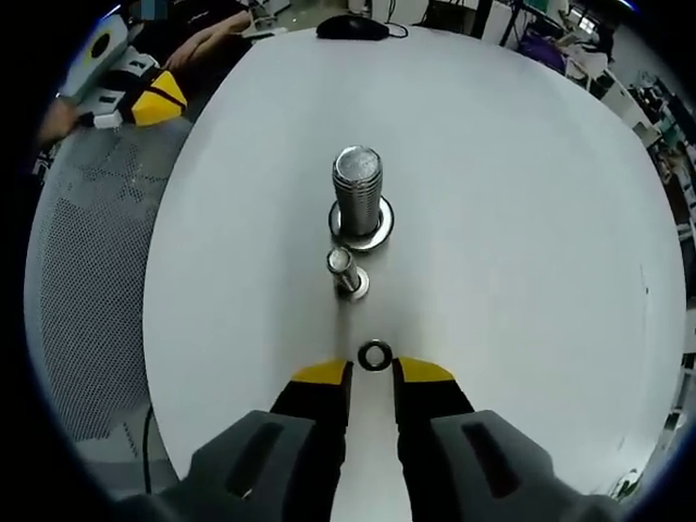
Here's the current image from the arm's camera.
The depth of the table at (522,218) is 14.5 cm.
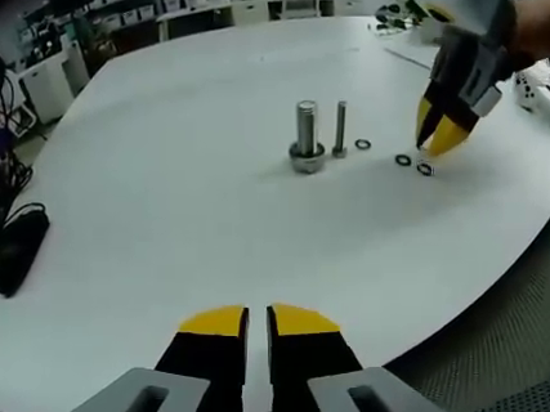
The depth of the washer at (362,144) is 29.9 cm.
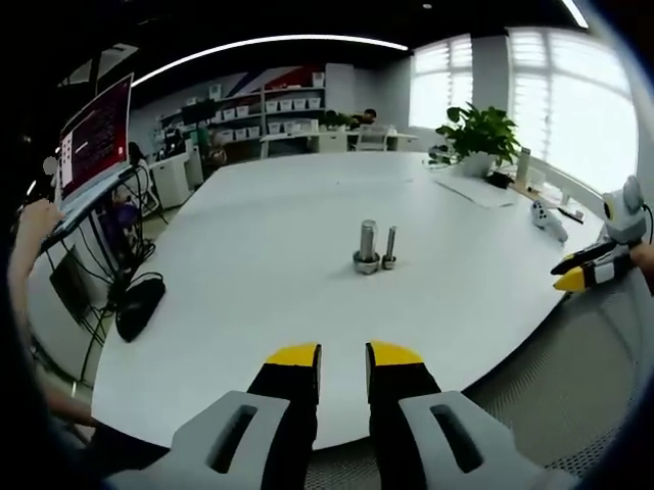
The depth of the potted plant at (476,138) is 71.8 cm.
